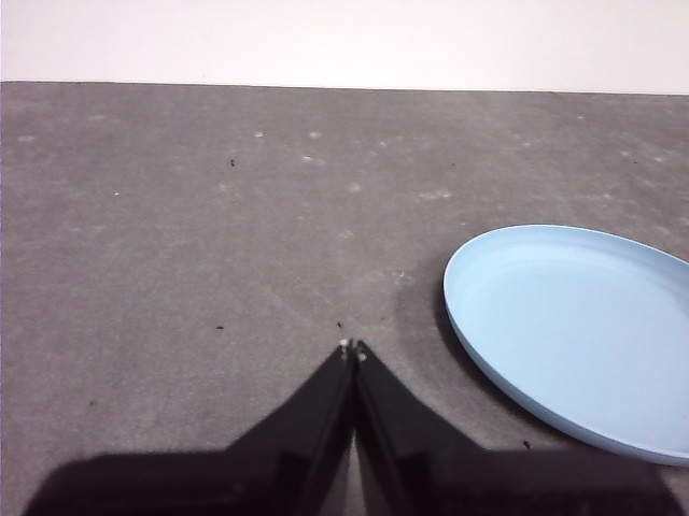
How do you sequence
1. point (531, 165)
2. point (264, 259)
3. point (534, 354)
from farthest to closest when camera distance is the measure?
1. point (531, 165)
2. point (264, 259)
3. point (534, 354)

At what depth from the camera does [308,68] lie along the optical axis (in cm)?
72.5

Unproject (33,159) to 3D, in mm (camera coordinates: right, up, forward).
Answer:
(-300, 94, 462)

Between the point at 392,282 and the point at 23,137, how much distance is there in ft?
1.388

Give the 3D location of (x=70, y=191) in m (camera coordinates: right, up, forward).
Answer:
(-0.239, 0.057, 0.416)

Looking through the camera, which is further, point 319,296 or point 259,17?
point 259,17

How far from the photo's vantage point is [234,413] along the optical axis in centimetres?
24.5

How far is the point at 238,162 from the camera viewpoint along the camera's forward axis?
1.621 ft

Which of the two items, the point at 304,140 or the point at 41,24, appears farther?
the point at 41,24

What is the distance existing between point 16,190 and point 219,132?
0.212 metres

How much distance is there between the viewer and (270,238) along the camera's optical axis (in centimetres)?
38.1

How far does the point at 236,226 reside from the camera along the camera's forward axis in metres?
0.392

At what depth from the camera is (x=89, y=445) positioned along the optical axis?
0.224 m

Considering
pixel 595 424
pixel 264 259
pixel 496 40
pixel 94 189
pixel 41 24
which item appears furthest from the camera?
pixel 496 40

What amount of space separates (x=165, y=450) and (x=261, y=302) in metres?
0.113

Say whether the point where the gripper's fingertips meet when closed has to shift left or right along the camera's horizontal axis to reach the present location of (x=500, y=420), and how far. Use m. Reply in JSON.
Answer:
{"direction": "right", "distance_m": 0.076}

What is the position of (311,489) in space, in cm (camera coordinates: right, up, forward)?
(-0.6, -3.6, 7.6)

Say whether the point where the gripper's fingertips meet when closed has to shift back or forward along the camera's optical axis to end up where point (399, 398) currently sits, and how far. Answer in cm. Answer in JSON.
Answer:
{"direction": "back", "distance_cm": 3.6}

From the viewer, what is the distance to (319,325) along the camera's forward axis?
304mm

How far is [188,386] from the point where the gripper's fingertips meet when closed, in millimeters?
155

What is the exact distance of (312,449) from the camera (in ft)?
0.258

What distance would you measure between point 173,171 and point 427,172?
0.252 meters

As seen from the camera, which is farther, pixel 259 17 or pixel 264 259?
pixel 259 17

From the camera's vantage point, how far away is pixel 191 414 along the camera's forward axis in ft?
0.795

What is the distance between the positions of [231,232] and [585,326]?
261mm

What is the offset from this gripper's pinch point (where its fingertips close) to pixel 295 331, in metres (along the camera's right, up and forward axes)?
(-0.035, -0.017, 0.164)

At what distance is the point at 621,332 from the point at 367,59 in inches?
22.22
